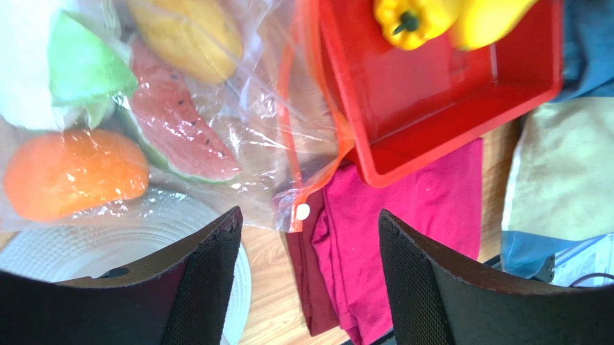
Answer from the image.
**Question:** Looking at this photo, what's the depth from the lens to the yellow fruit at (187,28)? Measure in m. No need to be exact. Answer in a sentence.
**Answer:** The photo places the yellow fruit at (187,28) at a depth of 0.22 m.

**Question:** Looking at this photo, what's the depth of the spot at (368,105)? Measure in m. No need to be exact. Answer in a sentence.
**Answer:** The photo places the spot at (368,105) at a depth of 0.36 m.

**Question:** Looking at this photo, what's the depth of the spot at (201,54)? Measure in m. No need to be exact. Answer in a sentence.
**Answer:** The photo places the spot at (201,54) at a depth of 0.23 m.

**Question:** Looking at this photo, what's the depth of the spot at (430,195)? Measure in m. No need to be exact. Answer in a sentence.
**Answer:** The photo places the spot at (430,195) at a depth of 0.40 m.

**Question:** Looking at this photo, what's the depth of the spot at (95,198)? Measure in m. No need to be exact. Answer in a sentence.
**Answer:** The photo places the spot at (95,198) at a depth of 0.22 m.

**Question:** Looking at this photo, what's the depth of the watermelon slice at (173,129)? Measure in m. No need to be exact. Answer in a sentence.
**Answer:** The photo places the watermelon slice at (173,129) at a depth of 0.25 m.

